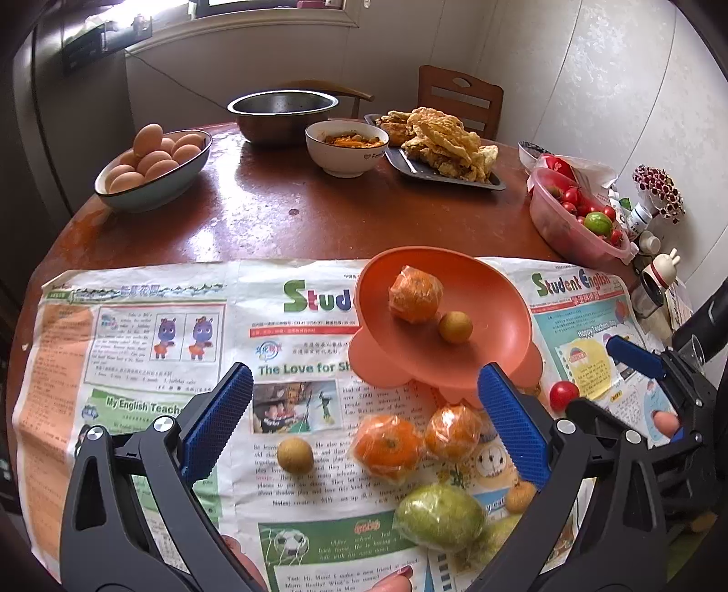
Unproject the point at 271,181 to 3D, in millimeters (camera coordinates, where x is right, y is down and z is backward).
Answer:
(-121, -145, -336)

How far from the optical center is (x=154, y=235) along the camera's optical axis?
25.1cm

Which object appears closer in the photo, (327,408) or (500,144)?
(327,408)

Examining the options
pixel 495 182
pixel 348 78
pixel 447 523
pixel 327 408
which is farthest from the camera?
pixel 348 78

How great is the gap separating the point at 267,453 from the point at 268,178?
32.6 centimetres

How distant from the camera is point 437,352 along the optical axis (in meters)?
0.214

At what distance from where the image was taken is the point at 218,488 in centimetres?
12.8

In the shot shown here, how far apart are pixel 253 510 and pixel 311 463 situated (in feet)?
0.175

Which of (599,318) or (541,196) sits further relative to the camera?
(541,196)

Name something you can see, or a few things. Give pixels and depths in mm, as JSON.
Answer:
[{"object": "green fruit", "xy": [439, 517], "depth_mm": 110}]

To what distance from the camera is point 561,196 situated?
374mm

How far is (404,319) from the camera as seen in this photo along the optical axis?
8.77 inches

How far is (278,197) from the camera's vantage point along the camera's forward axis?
31.4cm

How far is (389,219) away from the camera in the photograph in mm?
316

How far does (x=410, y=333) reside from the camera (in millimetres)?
220

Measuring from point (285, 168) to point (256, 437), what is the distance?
34.3 cm

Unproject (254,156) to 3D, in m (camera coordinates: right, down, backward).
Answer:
(-0.169, -0.209, -0.377)

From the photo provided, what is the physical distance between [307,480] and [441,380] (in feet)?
0.369
